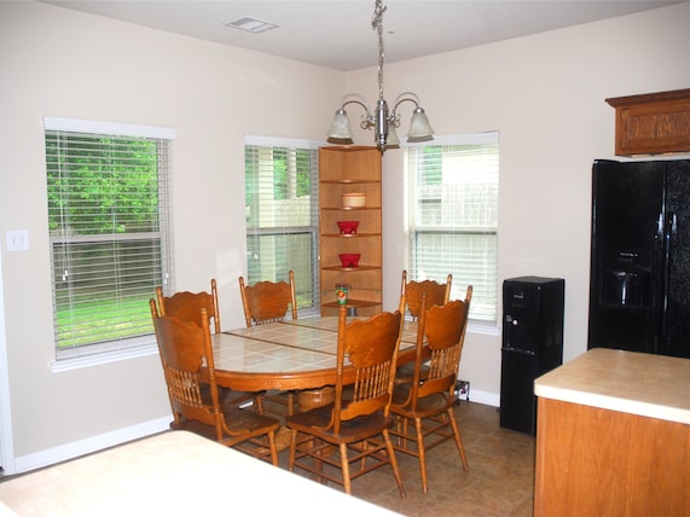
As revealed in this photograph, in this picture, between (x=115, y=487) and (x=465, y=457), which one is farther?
(x=465, y=457)

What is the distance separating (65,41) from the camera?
3598 mm

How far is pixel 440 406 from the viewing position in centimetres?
322

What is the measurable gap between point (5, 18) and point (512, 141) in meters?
3.33

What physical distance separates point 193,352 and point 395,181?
2923mm

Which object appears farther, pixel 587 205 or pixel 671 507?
pixel 587 205

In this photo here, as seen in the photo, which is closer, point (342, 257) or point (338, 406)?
point (338, 406)

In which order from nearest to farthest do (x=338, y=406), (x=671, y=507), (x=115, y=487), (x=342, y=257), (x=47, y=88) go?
(x=115, y=487)
(x=671, y=507)
(x=338, y=406)
(x=47, y=88)
(x=342, y=257)

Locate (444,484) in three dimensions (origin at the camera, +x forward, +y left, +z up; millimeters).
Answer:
(3253, -532, -1217)

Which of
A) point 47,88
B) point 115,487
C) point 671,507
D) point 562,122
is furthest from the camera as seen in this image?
point 562,122

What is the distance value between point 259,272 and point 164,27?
1904 mm

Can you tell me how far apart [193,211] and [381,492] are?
2.29 m

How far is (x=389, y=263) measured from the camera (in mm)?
5291

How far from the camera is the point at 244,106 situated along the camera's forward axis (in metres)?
4.59

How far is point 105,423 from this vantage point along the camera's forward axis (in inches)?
153

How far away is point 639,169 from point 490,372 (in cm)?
195

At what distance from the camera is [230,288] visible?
455 cm

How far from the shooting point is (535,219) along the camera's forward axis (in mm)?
4372

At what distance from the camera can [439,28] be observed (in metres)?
4.09

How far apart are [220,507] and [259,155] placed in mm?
3885

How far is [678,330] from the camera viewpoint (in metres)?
3.33

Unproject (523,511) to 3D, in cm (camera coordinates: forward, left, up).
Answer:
(295, -87, -123)

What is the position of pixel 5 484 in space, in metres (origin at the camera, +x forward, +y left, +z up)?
(1.23, 0.69, -0.46)
